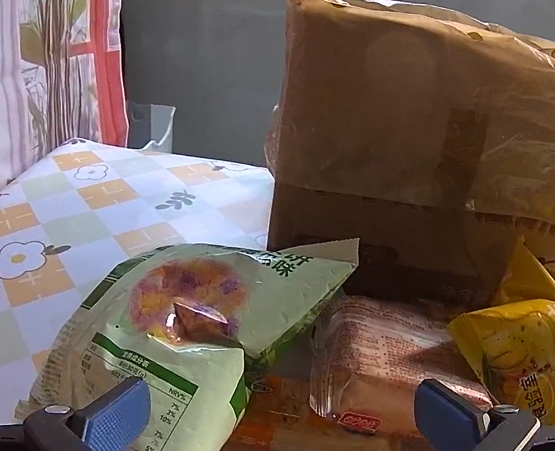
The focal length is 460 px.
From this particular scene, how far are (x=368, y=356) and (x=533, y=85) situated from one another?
0.661 feet

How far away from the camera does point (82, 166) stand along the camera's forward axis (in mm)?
518

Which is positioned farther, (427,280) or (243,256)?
(427,280)

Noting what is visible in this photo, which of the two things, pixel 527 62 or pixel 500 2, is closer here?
pixel 527 62

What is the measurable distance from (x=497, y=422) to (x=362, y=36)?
0.231 metres

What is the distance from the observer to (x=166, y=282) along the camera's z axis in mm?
215

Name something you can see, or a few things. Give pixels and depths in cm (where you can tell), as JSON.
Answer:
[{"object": "brown cardboard box", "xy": [451, 147], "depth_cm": 28.7}, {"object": "pinkish clear-wrapped packet", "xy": [383, 370]}, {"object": "pale green bag", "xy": [179, 345], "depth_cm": 18.8}, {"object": "orange packet", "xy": [321, 432], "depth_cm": 22.4}, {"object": "yellow bag", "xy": [520, 351], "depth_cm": 21.8}]

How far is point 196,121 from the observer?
5.026 ft

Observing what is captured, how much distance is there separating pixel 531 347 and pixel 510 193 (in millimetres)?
123

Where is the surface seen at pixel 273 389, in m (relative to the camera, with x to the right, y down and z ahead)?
(-0.002, 0.088, 0.239)

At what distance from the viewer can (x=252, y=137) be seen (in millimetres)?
1568

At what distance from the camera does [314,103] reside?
0.285 metres

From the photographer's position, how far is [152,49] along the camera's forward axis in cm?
138.7

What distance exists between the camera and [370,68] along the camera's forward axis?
269 mm

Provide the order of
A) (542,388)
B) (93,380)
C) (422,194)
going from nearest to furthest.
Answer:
(93,380), (542,388), (422,194)

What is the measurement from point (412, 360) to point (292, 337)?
0.207 feet

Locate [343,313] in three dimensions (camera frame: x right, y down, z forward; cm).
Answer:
(3.7, 4.8, 25.2)

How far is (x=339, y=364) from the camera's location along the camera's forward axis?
0.686 feet
